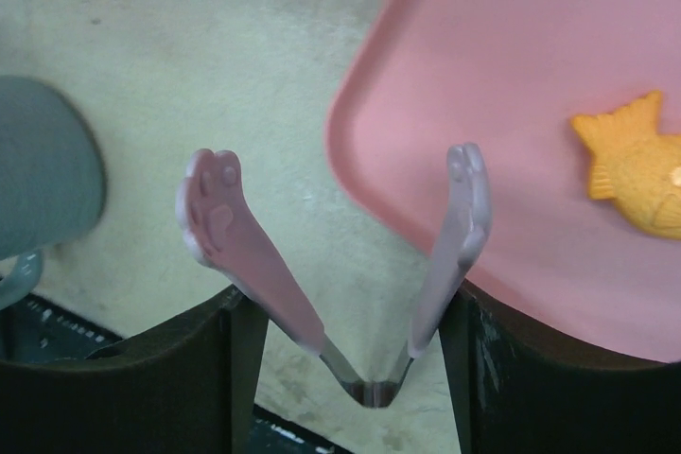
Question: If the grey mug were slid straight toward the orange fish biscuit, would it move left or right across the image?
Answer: right

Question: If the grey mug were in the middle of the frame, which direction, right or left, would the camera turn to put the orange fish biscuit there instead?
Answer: right

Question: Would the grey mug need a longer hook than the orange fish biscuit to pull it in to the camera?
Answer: yes

